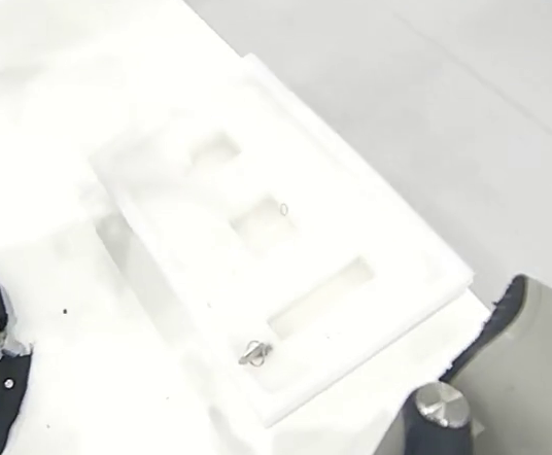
Question: Guess how far the spot at (369, 140) is from the lens. [cm] A rough figure will do. Just the number.
Answer: 123

Question: I need the depth offset of the spot at (354, 117) relative to the spot at (390, 344), please. [cm] A rough figure will do. Just the number.
Answer: 84

Question: What's the straight distance from the spot at (390, 344) over to the spot at (168, 119) in cm? A rough figure will do. Just the number.
Answer: 30

Question: From the viewpoint of this shot, is the spot at (168, 119) under 80 cm away? (Y/N)
Answer: Y.

